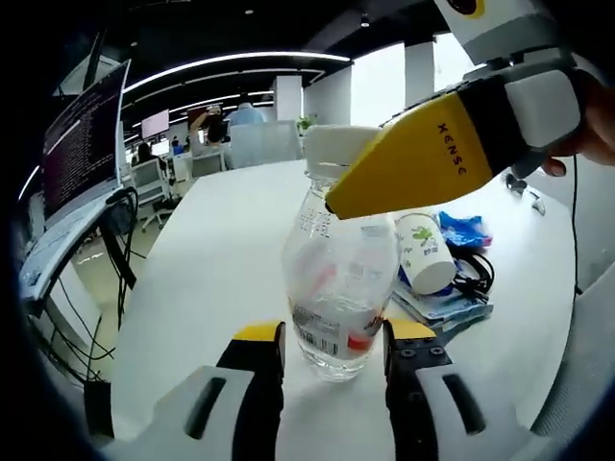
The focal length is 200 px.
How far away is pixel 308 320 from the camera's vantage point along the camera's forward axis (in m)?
0.09

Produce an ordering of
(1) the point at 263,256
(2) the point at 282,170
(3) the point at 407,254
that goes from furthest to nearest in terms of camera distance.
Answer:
(2) the point at 282,170 > (1) the point at 263,256 > (3) the point at 407,254

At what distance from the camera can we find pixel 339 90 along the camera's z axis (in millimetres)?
4094

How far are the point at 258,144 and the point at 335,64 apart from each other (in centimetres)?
453.8

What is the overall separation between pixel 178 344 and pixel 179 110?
256.46 inches

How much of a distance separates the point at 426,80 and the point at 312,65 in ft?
10.72

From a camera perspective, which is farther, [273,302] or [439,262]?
[273,302]

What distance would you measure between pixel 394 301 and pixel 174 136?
6.40 meters

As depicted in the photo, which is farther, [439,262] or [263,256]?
[263,256]

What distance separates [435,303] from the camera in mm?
197

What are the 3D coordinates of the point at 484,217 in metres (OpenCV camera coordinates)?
(0.419, -0.050, 0.420)

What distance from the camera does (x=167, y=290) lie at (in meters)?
0.22

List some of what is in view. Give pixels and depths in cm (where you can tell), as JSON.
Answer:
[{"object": "cap", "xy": [336, 145], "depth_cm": 6.1}, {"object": "white table", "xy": [212, 250], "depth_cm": 30.7}, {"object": "blue plastic wrapper", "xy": [462, 228], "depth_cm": 31.5}, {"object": "white paper cup", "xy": [424, 254], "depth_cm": 18.6}, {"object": "clear plastic bottle", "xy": [338, 279]}]

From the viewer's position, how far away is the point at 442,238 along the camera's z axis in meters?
0.21

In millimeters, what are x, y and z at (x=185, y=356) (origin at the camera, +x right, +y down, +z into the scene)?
(-143, 122, 142)

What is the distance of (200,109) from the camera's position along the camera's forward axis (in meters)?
2.27

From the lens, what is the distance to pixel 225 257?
0.948 ft

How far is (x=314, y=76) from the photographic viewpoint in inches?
178.54
